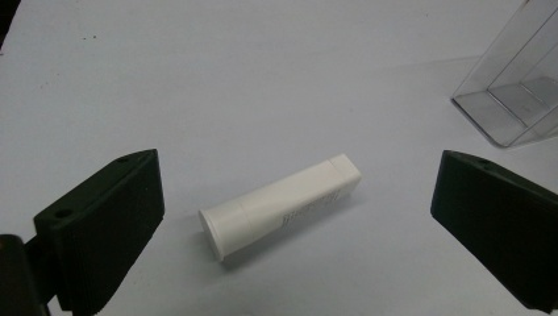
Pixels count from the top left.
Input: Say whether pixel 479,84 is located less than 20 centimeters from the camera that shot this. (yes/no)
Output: No
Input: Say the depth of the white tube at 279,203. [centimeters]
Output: Approximately 14.6 centimeters
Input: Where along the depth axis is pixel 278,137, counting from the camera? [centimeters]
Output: Approximately 19.9 centimeters
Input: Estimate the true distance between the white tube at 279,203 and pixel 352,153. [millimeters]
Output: Approximately 77 millimeters
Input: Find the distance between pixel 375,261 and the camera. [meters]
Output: Approximately 0.156 meters
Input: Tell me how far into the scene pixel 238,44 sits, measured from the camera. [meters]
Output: Approximately 0.259 meters
